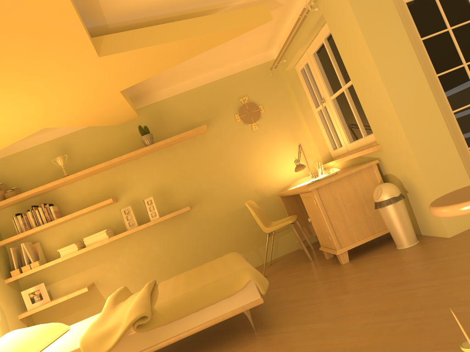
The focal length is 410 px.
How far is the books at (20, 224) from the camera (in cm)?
451.1
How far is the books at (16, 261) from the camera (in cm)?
446.1
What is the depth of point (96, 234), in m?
4.580
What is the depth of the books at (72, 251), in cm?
453.7
